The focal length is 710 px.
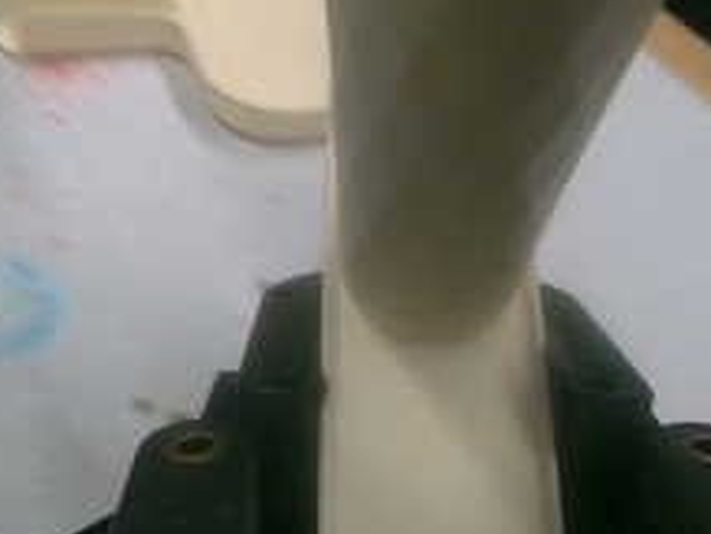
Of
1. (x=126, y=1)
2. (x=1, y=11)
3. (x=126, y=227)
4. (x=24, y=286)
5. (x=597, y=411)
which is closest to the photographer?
(x=597, y=411)

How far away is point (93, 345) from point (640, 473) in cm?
19.2

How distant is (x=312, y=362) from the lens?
0.085 metres

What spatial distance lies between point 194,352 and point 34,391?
0.163ft

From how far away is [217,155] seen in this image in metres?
0.299

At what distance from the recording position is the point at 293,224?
28.1cm

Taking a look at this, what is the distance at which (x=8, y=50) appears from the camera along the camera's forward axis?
31.3 centimetres

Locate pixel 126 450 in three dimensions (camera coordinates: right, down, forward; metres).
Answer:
(-0.068, 0.054, 0.207)

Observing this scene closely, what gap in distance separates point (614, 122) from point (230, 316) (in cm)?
24.0

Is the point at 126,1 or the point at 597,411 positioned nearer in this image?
the point at 597,411

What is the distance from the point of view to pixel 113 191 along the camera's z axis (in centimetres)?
27.4

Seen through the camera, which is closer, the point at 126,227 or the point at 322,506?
the point at 322,506

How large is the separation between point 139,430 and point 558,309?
6.07 inches

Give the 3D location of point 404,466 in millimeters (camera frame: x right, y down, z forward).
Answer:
(6, 23, 82)

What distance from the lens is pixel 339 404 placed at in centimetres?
8.7

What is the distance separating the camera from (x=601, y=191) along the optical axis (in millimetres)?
337

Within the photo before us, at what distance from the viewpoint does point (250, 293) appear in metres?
0.255

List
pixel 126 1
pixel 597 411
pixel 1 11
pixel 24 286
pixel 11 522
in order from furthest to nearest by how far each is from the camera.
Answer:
pixel 126 1
pixel 1 11
pixel 24 286
pixel 11 522
pixel 597 411

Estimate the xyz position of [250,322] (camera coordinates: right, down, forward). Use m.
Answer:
(-0.036, 0.020, 0.246)

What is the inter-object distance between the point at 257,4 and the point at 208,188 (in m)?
0.140

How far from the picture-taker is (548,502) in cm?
7.9

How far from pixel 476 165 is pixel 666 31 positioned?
49.4 cm

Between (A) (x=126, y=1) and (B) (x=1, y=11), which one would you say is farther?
(A) (x=126, y=1)
